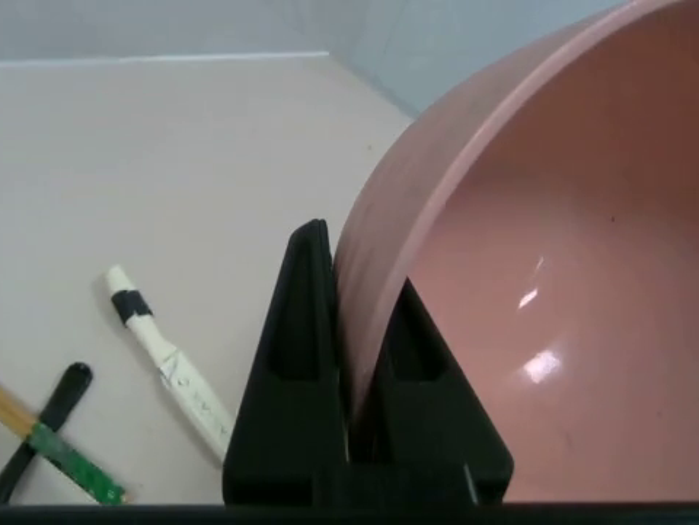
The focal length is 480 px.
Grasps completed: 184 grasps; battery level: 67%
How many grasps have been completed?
184 grasps have been completed.
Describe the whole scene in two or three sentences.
A black two-fingered gripper has the rim of a shiny pink bowl between its fingers. On the pale surface to the left lie a white stick-like item with a black band, a black item, and a tan stick with a green section crossing over the black one. Pale walls rise behind the surface.
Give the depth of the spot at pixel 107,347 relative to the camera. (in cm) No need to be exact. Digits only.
34
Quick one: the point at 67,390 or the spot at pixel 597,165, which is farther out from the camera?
point at 67,390
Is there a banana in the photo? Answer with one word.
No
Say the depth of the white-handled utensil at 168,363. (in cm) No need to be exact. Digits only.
34
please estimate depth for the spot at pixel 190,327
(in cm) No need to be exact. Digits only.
38
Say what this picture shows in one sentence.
A black gripper is at the rim of a pink bowl, with a few slender items lying on a pale surface nearby.
